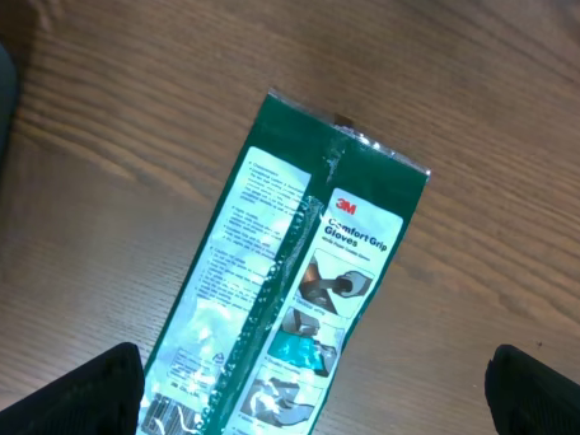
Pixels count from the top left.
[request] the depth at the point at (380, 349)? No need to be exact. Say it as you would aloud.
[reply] Thirty-three centimetres.
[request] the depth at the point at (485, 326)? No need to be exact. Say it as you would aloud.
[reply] Thirty-three centimetres.
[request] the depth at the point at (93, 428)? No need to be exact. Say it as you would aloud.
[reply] Eight centimetres.
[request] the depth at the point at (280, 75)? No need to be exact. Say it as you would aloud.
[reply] Thirty-two centimetres.
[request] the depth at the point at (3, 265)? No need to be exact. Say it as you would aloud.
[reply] Thirty-two centimetres.
